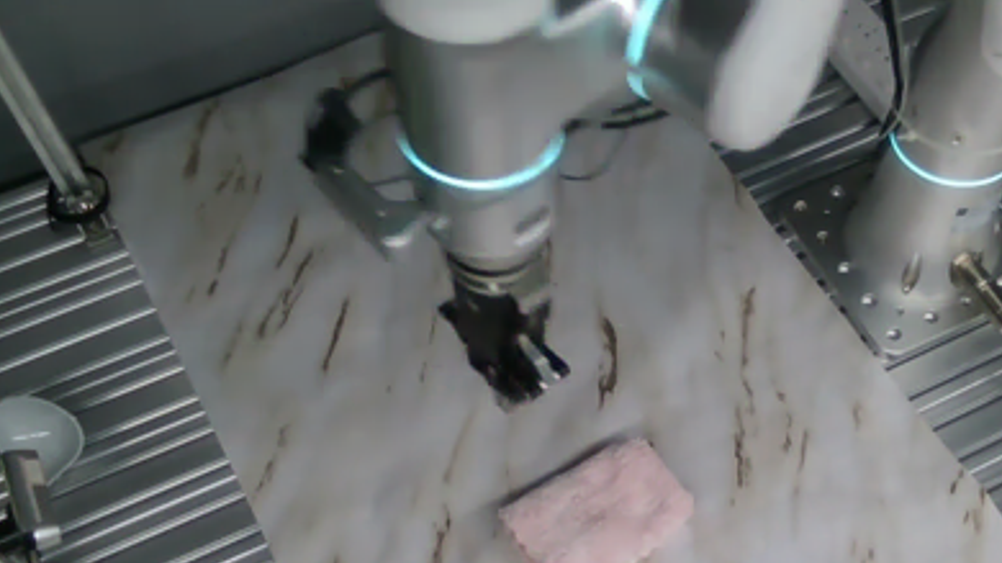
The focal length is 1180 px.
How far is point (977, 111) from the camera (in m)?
1.00
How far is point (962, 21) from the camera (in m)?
0.95
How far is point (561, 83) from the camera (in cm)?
69.0
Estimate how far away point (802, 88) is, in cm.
71.0
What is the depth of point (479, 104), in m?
0.67
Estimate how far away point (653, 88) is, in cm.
71.4
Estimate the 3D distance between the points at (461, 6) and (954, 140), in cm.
56.4
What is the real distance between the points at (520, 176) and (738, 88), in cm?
14.7
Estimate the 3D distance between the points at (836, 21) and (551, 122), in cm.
17.8
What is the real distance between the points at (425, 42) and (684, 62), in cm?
14.9
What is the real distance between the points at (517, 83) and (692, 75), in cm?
10.2
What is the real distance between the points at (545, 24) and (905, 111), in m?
0.51
